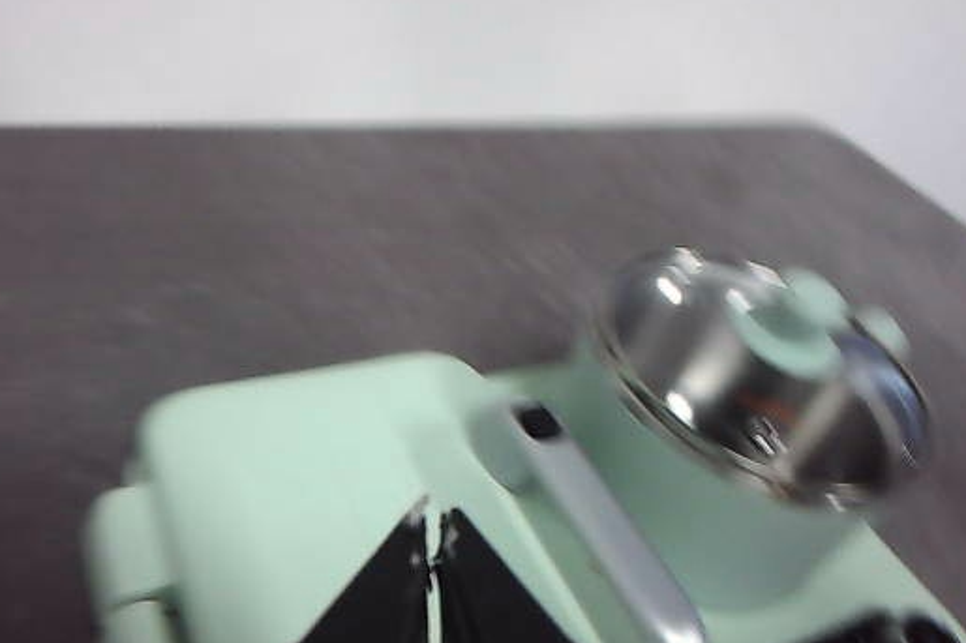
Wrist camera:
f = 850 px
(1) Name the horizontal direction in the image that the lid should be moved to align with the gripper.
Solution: left
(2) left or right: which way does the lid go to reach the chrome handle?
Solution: left
